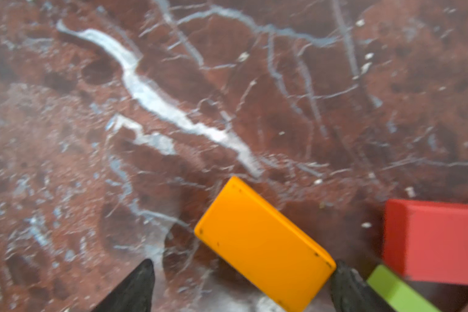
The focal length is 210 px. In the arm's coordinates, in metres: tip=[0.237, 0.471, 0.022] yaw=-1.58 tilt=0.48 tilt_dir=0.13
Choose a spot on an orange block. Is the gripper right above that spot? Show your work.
Orange block: at (248, 232)
Spot straight below the gripper: (237, 269)
Error right in the picture ≈ 0.006 m
Error up in the picture ≈ 0.017 m
Picture right, in the arm's axes = (cos(yaw), sin(yaw)) = (cos(-1.58), sin(-1.58)) = (-0.009, -1.000)
Picture up, in the arm's axes = (-sin(yaw), cos(yaw)) = (1.000, -0.009)
Move = error right × picture right + error up × picture up = 0.006 × (-0.009, -1.000) + 0.017 × (1.000, -0.009) = (0.017, -0.006) m
New position = tip + move = (0.237, 0.471) + (0.017, -0.006) = (0.254, 0.465) m
Length of the move = √(0.017² + (-0.006)²) = 0.018 m
Lined up (within 0.02 m)? 0.018 < 0.02, so yes
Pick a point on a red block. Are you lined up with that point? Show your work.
Red block: at (448, 243)
Spot straight below the gripper: (237, 269)
Error right in the picture ≈ 0.088 m
Error up in the picture ≈ 0.014 m
Picture right, in the arm's axes = (cos(yaw), sin(yaw)) = (cos(-1.58), sin(-1.58)) = (-0.009, -1.000)
Picture up, in the arm's axes = (-sin(yaw), cos(yaw)) = (1.000, -0.009)
Move = error right × picture right + error up × picture up = 0.088 × (-0.009, -1.000) + 0.014 × (1.000, -0.009) = (0.013, -0.088) m
New position = tip + move = (0.237, 0.471) + (0.013, -0.088) = (0.250, 0.383) m
Length of the move = √(0.013² + (-0.088)²) = 0.089 m
Lined up (within 0.02 m)? 0.089 ≥ 0.02, so no
